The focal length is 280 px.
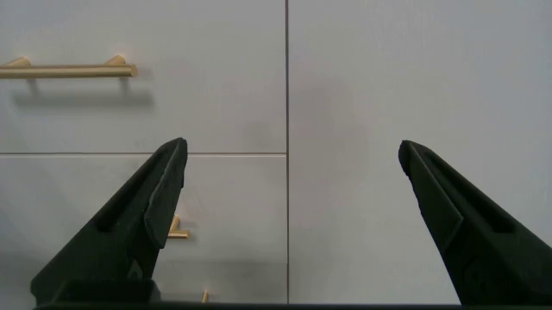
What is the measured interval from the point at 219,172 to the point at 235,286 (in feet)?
1.04

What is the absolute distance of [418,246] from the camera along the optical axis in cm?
46.4

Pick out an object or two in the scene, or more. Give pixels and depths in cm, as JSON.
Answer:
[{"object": "brass drawer handle", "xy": [66, 71], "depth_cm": 25.2}]

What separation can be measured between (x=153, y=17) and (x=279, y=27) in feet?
0.35

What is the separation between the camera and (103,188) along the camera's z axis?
37.8 cm

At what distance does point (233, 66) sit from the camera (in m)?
0.27

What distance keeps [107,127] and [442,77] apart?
0.36m

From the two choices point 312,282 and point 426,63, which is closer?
point 426,63

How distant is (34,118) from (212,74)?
209 millimetres

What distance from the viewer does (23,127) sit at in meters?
0.31

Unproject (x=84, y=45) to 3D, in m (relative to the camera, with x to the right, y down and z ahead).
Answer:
(-0.173, -0.100, 0.255)

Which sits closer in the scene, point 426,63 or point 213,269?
point 426,63

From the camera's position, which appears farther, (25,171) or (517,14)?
(25,171)

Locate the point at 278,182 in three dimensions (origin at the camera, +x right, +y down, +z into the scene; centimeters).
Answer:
(0.6, 3.8, 37.0)

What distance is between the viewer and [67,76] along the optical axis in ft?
0.84

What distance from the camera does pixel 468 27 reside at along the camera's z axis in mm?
246

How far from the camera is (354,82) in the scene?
0.919 ft

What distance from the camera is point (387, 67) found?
270 mm
